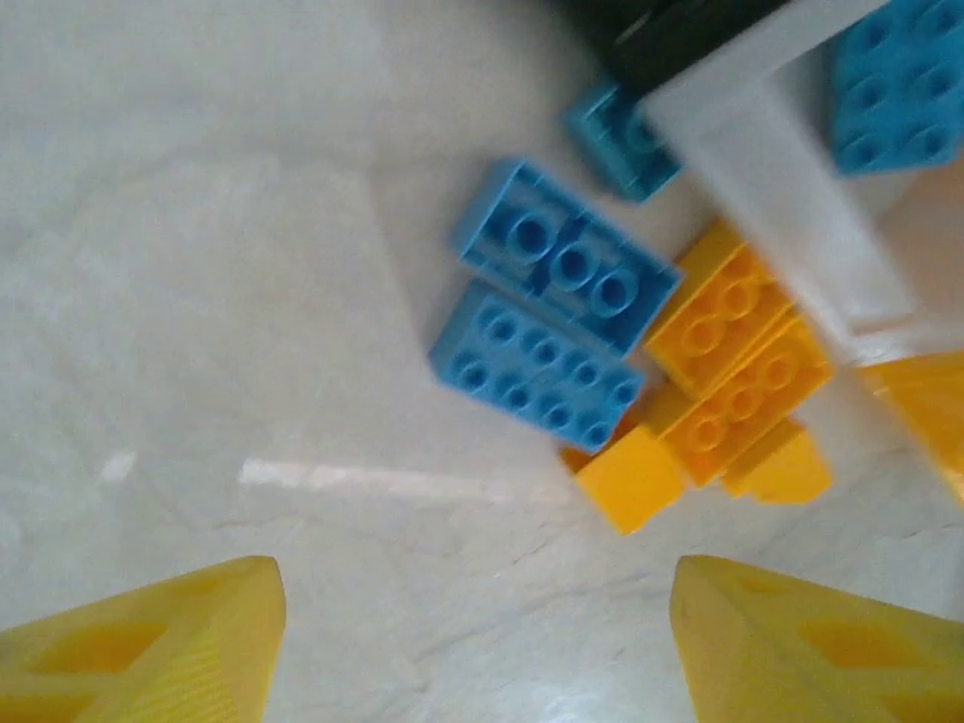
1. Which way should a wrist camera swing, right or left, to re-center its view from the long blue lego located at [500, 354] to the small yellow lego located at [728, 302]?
right
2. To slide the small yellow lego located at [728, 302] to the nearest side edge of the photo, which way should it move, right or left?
right
